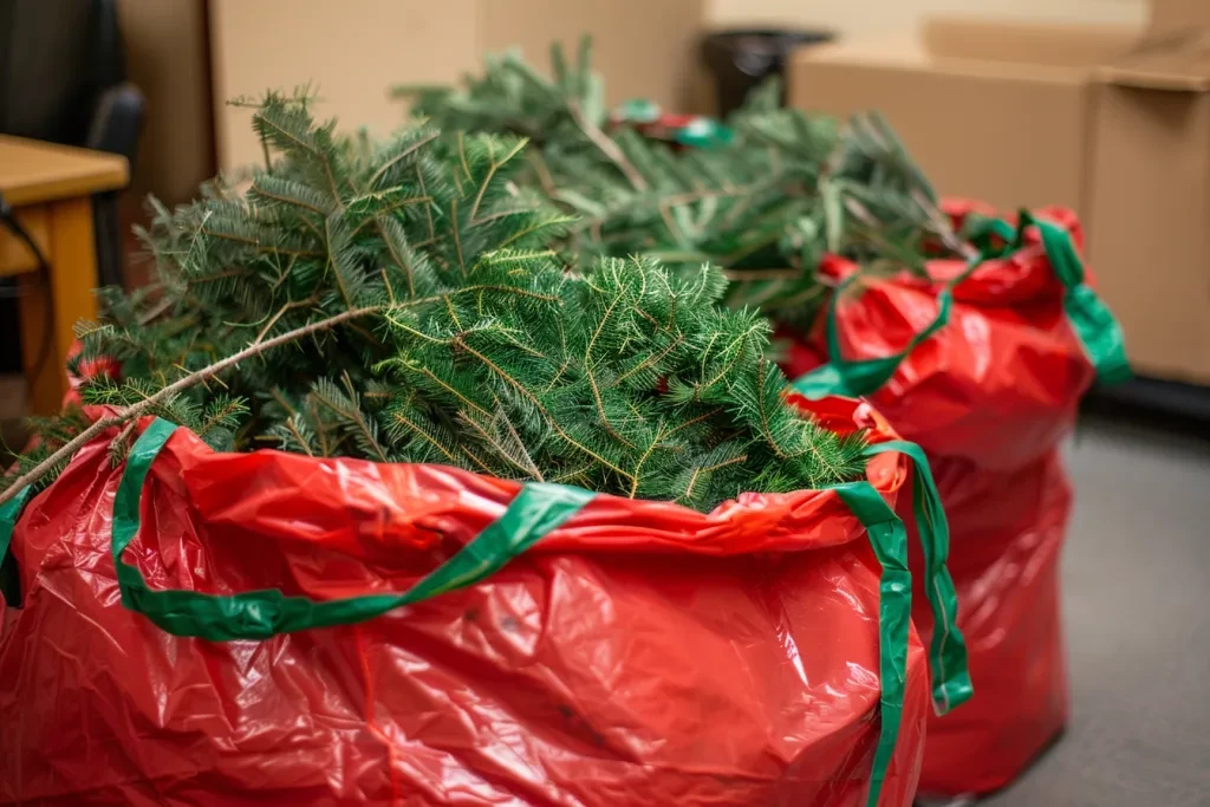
Q1. Which has more distance from the camera: the green foliage pile at (447, 332) or the crumpled red plastic at (981, 482)?
A1. the crumpled red plastic

Q2. Does the cardboard box at (974, 101) lie farther from the camera than the green tie strap at (301, 609)? True or false?
A2. true

Q3. Find the depth of the black trash bin. [feet]
A3. 11.2 feet

